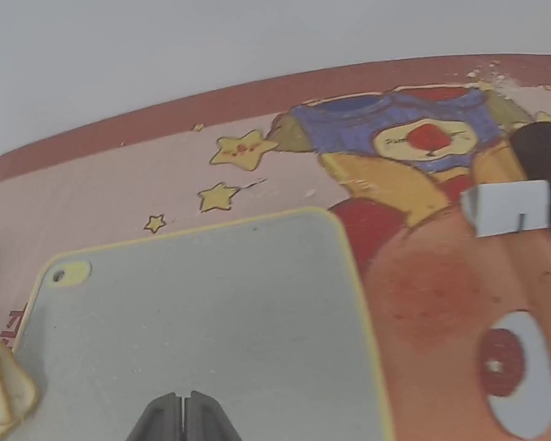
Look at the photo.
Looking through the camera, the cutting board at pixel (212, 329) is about 191 millimeters away.
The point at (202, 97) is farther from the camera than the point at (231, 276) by 202 millimeters.
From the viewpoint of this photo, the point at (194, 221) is 262 millimeters away.
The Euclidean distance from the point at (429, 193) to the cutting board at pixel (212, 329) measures 188 millimeters.
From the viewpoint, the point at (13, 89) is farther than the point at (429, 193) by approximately 136 millimeters.
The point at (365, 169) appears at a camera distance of 274 millimeters.
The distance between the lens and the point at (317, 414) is 152 millimeters.
